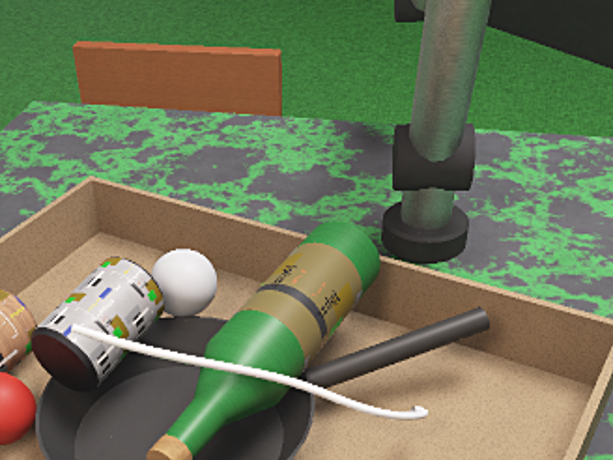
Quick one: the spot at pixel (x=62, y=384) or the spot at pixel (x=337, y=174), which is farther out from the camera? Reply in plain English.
The spot at pixel (x=337, y=174) is more distant.
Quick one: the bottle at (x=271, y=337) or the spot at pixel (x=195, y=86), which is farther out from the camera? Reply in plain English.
The spot at pixel (x=195, y=86) is more distant.
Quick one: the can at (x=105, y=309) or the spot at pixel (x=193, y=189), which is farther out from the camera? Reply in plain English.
The spot at pixel (x=193, y=189) is more distant.
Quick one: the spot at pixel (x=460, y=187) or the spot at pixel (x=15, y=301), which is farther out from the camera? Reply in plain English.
The spot at pixel (x=460, y=187) is more distant.
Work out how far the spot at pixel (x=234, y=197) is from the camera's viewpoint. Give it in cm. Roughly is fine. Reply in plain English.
It's about 111 centimeters away.
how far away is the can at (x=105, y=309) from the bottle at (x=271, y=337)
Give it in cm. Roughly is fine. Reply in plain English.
15 centimeters or so.
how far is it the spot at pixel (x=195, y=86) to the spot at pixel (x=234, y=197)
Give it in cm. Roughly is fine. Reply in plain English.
Roughly 107 centimeters.
